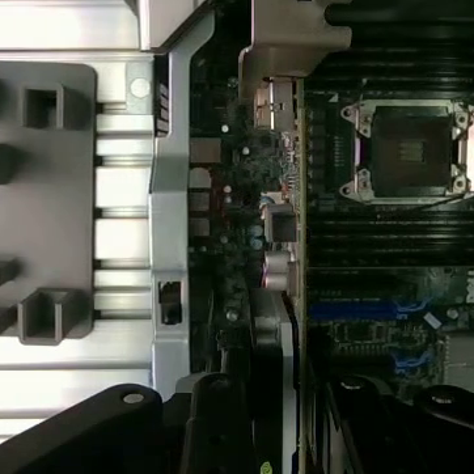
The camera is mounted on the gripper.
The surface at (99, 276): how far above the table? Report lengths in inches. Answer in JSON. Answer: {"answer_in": 0.0}
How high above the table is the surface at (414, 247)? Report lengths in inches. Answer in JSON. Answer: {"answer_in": 0.7}
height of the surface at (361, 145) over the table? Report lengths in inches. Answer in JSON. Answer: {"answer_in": 0.8}
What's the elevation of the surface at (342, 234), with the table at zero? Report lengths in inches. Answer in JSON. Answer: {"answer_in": 0.7}
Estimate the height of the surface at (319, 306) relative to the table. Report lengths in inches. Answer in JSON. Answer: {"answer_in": 0.7}
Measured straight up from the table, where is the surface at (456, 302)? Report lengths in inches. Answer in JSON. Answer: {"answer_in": 0.6}
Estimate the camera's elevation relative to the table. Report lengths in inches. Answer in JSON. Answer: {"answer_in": 15.4}
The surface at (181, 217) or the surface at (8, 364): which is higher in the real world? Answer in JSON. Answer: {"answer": "surface at (181, 217)"}
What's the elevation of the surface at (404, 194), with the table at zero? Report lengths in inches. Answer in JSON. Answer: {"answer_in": 0.7}
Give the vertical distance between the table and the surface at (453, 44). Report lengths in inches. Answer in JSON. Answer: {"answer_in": 0.7}
